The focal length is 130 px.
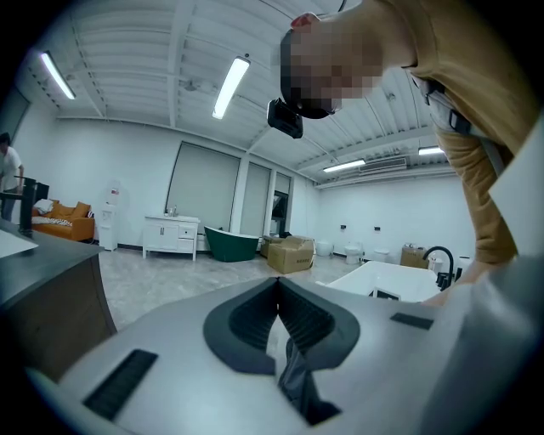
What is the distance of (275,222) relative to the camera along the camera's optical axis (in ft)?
14.033

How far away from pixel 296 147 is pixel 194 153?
2520mm

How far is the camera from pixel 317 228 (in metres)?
4.898

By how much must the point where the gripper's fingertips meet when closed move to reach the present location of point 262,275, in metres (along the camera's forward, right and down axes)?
(1.928, -0.223, 0.948)

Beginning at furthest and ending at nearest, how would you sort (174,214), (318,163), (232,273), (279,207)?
1. (279,207)
2. (318,163)
3. (174,214)
4. (232,273)

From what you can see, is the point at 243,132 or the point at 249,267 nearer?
the point at 249,267

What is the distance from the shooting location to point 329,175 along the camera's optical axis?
4265 mm

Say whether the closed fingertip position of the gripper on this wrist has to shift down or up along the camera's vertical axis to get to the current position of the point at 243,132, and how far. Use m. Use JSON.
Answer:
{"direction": "up", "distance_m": 1.973}

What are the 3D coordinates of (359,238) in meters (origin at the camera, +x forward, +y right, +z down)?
(3.590, 2.673, 0.696)

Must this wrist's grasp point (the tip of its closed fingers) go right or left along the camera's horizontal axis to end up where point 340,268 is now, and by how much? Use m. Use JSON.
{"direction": "right", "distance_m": 1.587}

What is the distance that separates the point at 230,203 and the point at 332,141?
289.3 cm

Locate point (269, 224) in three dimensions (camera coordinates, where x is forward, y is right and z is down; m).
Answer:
(3.763, -0.152, 0.249)

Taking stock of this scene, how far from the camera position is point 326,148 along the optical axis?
2858 mm

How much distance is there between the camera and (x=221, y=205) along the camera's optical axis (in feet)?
10.031

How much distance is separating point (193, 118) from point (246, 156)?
1.596 meters

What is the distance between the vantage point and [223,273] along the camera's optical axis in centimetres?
187.0

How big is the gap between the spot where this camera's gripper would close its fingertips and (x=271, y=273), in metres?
2.311

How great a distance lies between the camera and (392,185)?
2911mm

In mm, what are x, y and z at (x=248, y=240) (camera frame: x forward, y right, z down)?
(2669, -561, 506)

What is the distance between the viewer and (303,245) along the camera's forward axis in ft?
8.091

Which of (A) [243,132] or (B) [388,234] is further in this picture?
(B) [388,234]

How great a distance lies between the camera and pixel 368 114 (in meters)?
1.556

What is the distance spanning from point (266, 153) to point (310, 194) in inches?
89.29

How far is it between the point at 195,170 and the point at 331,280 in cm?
368.5

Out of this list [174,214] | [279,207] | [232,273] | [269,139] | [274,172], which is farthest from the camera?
[279,207]

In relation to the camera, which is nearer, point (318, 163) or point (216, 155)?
point (216, 155)

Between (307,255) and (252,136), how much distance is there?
2945 mm
